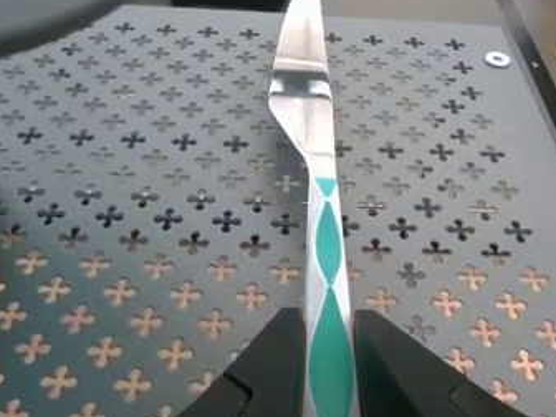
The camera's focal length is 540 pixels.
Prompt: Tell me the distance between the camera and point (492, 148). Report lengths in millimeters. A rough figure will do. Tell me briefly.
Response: The camera sees point (492, 148) at a depth of 171 millimeters.

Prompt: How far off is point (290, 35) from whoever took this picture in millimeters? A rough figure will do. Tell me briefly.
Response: The distance from the camera to point (290, 35) is 181 millimeters.

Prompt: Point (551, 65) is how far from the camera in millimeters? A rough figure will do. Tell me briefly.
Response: Measured from the camera, point (551, 65) is 2067 millimeters away.

